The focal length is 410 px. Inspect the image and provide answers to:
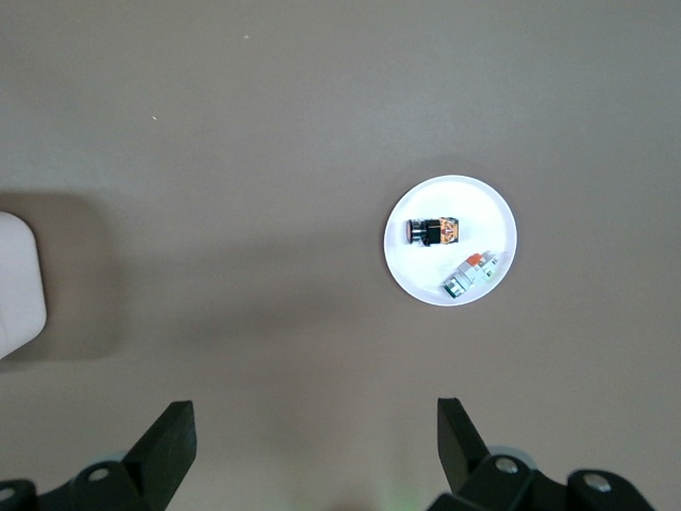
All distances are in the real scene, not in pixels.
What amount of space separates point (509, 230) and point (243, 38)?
0.45 metres

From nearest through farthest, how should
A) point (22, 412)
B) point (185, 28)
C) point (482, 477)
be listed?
point (482, 477), point (185, 28), point (22, 412)

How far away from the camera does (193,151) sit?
57.5cm

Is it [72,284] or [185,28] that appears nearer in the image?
[185,28]

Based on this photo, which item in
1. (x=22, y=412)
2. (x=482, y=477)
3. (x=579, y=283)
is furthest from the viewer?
(x=22, y=412)

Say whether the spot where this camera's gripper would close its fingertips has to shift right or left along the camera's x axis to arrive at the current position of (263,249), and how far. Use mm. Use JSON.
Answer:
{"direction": "left", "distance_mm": 105}

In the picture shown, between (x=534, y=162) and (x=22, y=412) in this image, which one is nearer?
(x=534, y=162)

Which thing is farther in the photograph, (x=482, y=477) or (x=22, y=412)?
(x=22, y=412)

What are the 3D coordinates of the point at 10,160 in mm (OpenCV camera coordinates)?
(-473, -138, 580)

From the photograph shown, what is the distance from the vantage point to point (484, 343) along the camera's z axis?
623 mm

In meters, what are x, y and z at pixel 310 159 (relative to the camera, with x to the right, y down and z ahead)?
(-0.046, -0.137, 0.575)

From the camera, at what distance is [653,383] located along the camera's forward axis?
632 millimetres

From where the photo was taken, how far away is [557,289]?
1.985ft

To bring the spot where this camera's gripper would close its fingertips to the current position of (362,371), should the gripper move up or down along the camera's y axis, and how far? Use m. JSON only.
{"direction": "down", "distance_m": 0.115}

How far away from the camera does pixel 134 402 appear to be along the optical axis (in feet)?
2.14

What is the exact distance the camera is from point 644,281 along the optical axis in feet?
1.97

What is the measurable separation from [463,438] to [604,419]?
0.68 metres

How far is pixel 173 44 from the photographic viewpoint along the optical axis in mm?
548

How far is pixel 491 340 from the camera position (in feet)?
2.04

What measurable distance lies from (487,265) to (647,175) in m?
0.26

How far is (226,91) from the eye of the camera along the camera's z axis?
55.9cm

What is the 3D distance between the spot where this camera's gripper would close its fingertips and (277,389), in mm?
508

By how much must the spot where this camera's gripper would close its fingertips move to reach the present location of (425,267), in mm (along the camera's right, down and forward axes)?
(130, -44, 434)

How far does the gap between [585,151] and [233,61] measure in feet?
1.64

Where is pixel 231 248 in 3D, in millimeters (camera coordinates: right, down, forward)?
(-163, -13, 601)

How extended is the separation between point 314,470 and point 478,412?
0.920 feet

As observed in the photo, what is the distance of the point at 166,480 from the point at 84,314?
23.76 inches
